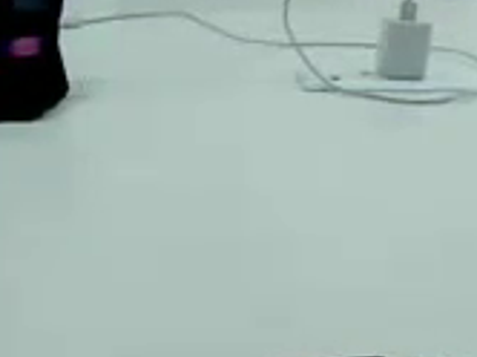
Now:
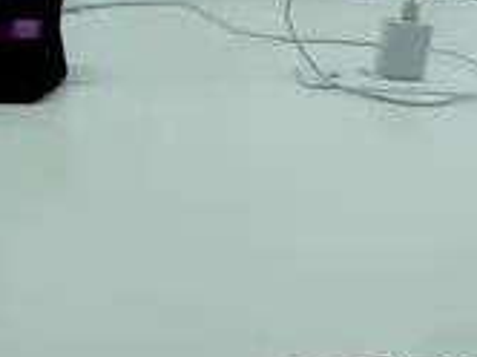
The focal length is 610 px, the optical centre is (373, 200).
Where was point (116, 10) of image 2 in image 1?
[114, 23]
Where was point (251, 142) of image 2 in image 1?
[252, 148]
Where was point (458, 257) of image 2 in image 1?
[462, 254]
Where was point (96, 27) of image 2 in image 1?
[95, 41]
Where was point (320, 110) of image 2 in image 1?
[322, 113]
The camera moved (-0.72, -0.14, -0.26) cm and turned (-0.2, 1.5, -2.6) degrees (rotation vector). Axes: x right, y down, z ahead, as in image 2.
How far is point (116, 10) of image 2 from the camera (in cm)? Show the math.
In image 1: (114, 23)
Lens distortion: too large to triangulate
Depth ≈ 70.4 cm
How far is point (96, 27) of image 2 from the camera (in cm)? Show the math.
In image 1: (95, 41)
Lens distortion: too large to triangulate
Depth ≈ 61.6 cm
